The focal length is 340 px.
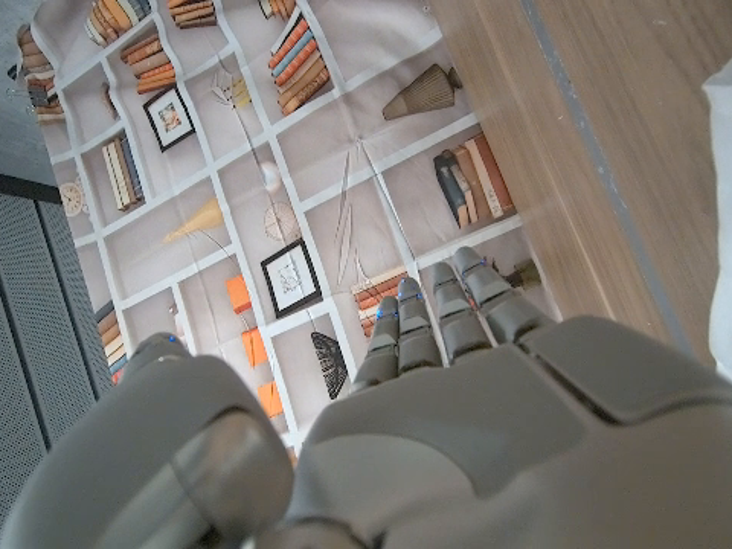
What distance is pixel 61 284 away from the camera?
4.448ft

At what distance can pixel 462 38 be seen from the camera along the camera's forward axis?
1.577 ft

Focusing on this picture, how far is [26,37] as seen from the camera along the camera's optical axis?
799 millimetres

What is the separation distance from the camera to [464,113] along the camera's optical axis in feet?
1.855

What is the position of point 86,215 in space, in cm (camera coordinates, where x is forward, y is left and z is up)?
(75.9, 62.2, 11.9)

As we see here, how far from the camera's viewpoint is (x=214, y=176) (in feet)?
2.219

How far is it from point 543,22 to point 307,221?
43.3 cm

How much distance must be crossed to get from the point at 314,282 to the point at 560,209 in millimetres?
392

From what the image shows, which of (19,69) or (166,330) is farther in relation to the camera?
(19,69)

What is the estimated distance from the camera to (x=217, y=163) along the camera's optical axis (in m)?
0.676

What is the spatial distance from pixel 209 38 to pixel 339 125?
0.348m

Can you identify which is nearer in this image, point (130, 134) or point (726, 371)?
point (726, 371)

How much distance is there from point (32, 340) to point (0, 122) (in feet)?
2.212

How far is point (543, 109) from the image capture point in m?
0.335

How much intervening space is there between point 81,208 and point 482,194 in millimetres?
852

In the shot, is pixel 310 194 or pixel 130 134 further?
pixel 130 134

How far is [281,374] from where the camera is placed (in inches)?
24.17

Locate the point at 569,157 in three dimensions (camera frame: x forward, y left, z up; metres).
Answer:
(0.322, -0.192, 0.101)

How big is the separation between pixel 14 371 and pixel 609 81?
1.636 metres

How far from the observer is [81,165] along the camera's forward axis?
2.543 ft

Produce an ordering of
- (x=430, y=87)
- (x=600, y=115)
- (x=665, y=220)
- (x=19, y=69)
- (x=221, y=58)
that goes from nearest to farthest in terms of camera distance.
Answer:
(x=665, y=220)
(x=600, y=115)
(x=430, y=87)
(x=221, y=58)
(x=19, y=69)

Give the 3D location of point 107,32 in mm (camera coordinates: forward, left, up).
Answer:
(778, 582, 499)

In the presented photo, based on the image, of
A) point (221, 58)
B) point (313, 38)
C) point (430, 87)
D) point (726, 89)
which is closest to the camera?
point (726, 89)
